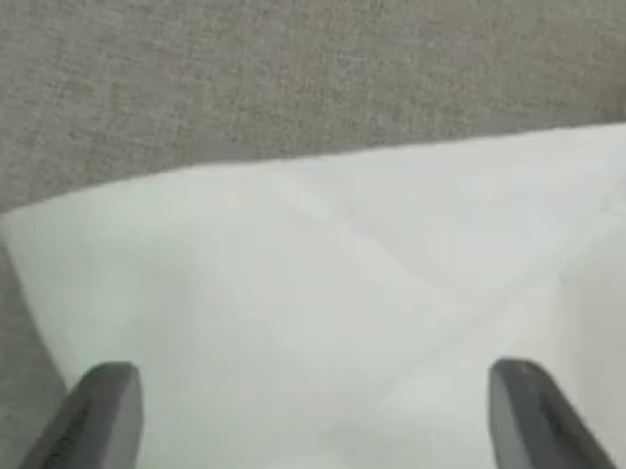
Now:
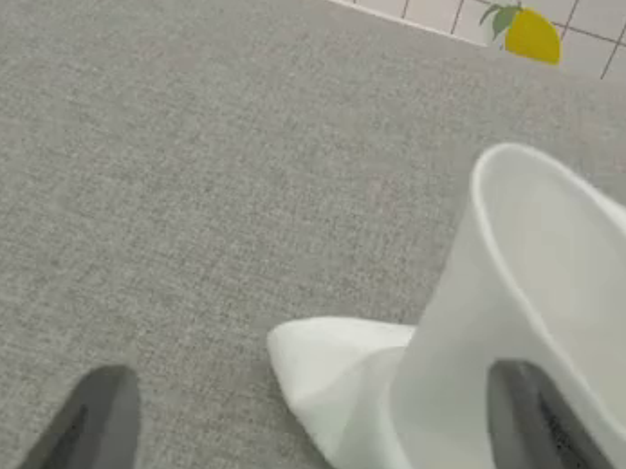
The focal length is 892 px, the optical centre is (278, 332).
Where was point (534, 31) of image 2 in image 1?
out of view
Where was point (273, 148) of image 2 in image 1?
out of view
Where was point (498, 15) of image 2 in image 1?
out of view
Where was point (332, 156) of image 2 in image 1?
out of view
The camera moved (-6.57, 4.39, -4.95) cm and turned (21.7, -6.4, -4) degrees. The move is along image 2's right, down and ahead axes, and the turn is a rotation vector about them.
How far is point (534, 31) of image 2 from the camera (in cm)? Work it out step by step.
Match in image 1: out of view, so can't triangulate
Depth by eye ≈ 77.9 cm
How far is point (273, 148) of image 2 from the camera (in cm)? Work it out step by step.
Match in image 1: out of view, so can't triangulate
Depth by eye ≈ 25.0 cm
